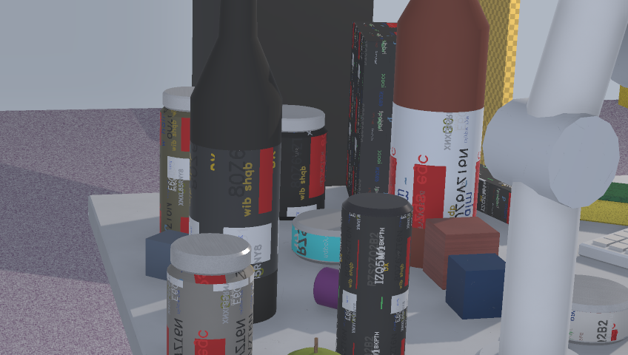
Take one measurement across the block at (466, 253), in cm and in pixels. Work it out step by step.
Actual size: about 7.2 cm
Edges: (423, 253), (498, 253)
Size in pixels = 498 - 423 = 75 px
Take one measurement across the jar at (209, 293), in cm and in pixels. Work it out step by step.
Actual size: about 6.4 cm
Edges: (166, 293), (253, 293)
Size in pixels = 253 - 166 = 87 px
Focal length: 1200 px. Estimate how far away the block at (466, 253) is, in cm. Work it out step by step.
Depth = focal length * actual size / size in pixels = 1200 * 7.2 / 75 = 115.2 cm
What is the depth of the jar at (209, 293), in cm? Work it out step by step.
Depth = focal length * actual size / size in pixels = 1200 * 6.4 / 87 = 88.3 cm
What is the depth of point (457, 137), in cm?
113.0
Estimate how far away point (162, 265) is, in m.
1.100
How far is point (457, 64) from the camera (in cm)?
111.1
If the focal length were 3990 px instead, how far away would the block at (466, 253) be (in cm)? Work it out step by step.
Depth = focal length * actual size / size in pixels = 3990 * 7.2 / 75 = 383.0 cm
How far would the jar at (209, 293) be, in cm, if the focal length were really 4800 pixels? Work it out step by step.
Depth = focal length * actual size / size in pixels = 4800 * 6.4 / 87 = 353.1 cm
